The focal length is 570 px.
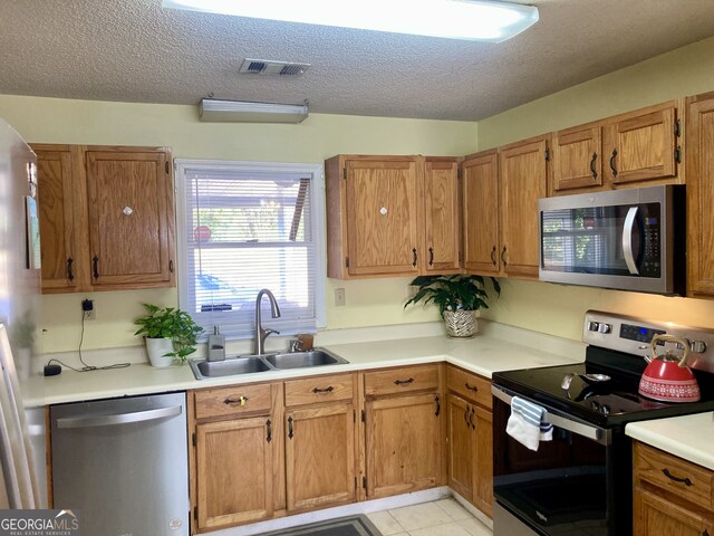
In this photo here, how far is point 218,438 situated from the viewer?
9.55ft

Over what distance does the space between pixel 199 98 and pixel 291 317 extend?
1.43 metres

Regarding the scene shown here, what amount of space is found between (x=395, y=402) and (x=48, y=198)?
2.13m

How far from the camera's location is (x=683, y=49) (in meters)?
2.52

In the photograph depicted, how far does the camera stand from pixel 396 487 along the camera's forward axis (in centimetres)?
330

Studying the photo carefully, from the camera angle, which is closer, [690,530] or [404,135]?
[690,530]

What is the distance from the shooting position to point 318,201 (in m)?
3.70

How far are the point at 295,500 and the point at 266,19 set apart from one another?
2383mm

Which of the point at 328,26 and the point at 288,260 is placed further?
the point at 288,260

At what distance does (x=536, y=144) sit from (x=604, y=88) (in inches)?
18.5

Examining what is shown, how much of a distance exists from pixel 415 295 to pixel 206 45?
2.21 meters

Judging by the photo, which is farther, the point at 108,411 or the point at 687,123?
the point at 108,411

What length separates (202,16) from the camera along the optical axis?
2.06m

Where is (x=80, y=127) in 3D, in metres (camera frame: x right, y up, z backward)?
(-1.54, 0.78, -3.18)

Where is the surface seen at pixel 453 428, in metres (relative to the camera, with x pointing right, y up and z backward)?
(0.56, -0.93, -3.30)

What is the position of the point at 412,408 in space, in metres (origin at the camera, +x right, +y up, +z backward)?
(0.32, -0.81, -3.31)

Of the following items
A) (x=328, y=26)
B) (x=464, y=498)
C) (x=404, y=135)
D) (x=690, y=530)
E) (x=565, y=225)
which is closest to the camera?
(x=690, y=530)

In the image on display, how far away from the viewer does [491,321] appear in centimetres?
396

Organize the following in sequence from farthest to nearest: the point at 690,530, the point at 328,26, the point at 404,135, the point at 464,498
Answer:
the point at 404,135 → the point at 464,498 → the point at 328,26 → the point at 690,530

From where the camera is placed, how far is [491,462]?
295 cm

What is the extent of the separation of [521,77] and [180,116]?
6.39 feet

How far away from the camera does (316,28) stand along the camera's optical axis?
2.21 meters

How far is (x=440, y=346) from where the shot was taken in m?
3.57
